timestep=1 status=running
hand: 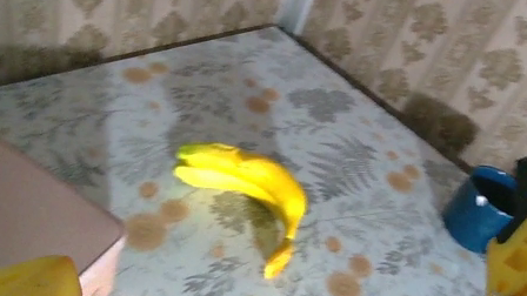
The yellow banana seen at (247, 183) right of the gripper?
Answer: No.
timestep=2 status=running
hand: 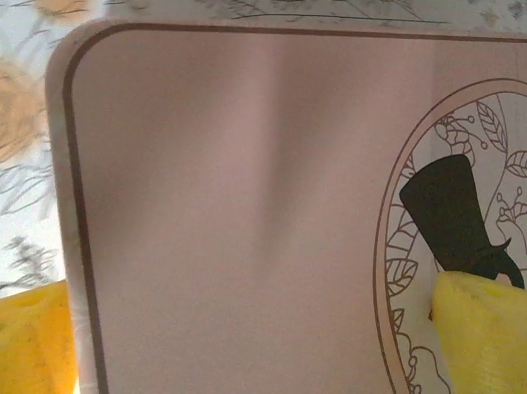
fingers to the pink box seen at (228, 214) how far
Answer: 3.2 centimeters.
